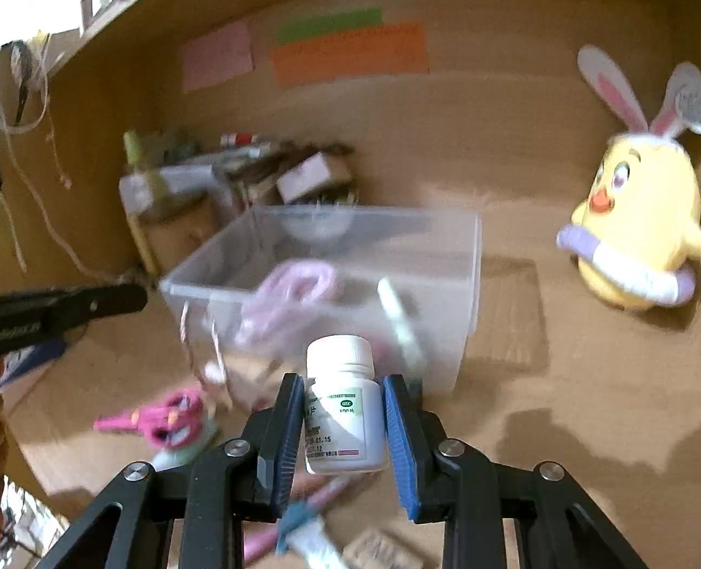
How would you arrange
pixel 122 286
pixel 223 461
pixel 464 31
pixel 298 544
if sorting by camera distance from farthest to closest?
pixel 464 31 → pixel 122 286 → pixel 298 544 → pixel 223 461

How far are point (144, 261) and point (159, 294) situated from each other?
7.5 cm

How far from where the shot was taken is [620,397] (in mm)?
190

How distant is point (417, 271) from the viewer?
353 mm

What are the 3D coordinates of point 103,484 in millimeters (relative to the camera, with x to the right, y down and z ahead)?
(-197, 158, 177)

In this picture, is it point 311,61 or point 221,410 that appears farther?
point 311,61

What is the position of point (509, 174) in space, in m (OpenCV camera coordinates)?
(0.196, -0.138, 0.367)

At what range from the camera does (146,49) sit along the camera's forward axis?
1.303ft

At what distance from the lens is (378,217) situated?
1.094 ft

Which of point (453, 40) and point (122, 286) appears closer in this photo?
point (122, 286)

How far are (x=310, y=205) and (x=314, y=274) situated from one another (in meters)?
0.11

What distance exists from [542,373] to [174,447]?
285 mm

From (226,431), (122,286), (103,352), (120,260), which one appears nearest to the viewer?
(122,286)

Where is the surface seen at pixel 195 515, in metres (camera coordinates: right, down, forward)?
(-0.029, 0.044, 0.048)

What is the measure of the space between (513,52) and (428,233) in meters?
0.24

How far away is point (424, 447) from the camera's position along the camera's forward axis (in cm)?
7.5

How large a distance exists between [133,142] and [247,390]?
0.34m

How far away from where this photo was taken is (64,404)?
0.813 feet

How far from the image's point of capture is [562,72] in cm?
26.5

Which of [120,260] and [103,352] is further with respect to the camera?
[120,260]

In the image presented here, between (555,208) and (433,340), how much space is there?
0.983ft

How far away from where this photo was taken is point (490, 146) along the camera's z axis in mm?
357

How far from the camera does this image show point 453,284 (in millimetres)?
336
